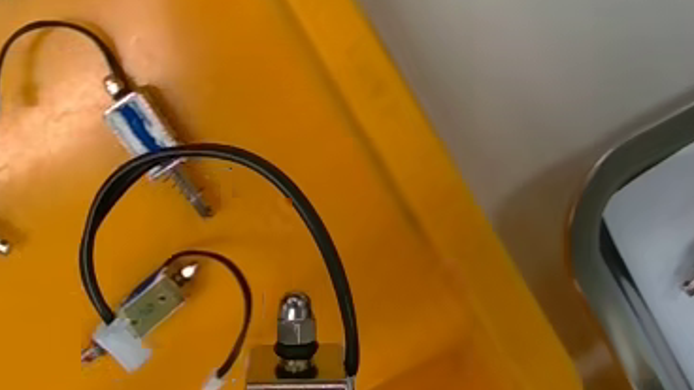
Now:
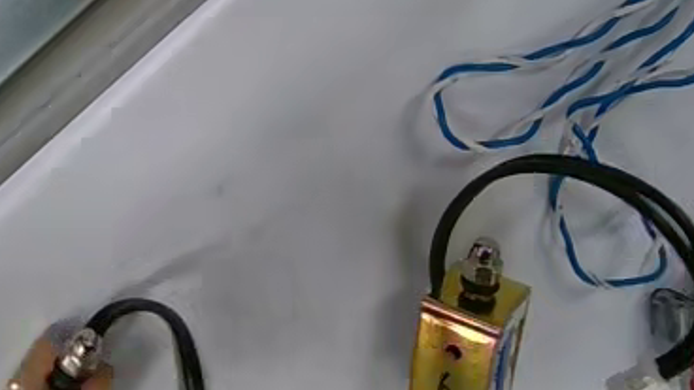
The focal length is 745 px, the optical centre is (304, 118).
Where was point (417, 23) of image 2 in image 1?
out of view
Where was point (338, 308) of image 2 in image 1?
out of view
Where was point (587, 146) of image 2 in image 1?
out of view
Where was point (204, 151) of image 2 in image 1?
out of view
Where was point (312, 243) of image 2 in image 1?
out of view
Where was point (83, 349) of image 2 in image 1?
out of view
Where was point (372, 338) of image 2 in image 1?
out of view
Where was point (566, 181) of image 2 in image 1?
out of view
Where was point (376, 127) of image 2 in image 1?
out of view
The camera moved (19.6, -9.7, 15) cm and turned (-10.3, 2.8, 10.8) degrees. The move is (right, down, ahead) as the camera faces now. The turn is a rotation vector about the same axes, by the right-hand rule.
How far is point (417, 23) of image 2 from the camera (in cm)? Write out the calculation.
Same point in image 1: out of view, so can't triangulate
Depth by eye ≈ 11.6 cm
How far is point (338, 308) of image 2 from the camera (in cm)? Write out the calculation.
Same point in image 1: out of view, so can't triangulate
Depth by eye ≈ 13.1 cm
